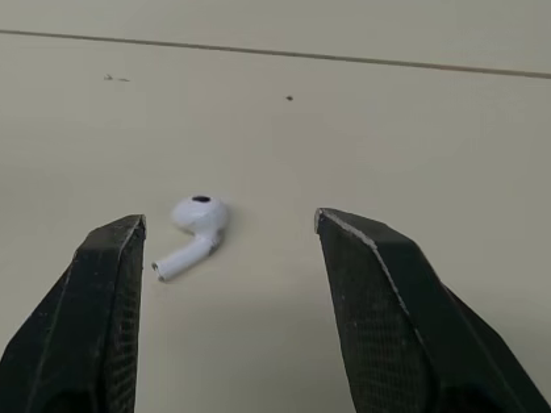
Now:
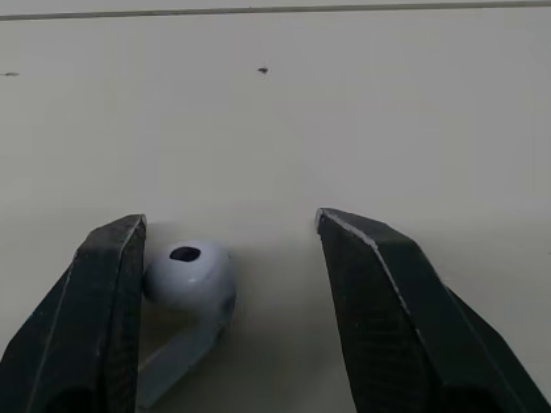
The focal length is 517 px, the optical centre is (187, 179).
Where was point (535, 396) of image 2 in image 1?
on the gripper
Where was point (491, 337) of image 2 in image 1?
on the gripper
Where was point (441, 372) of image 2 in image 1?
on the gripper
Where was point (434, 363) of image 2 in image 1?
on the gripper
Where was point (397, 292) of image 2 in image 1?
on the gripper
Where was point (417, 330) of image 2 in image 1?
on the gripper
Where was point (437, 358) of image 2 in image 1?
on the gripper
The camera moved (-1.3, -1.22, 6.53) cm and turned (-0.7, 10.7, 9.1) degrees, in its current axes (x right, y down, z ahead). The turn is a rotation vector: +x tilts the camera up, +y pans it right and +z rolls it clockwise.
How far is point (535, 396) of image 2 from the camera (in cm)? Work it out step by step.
Same point in image 1: it moves with the camera, so can't triangulate
Depth by eye ~ 5.8 cm
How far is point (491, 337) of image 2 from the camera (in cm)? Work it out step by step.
Same point in image 1: it moves with the camera, so can't triangulate
Depth by eye ~ 6.2 cm
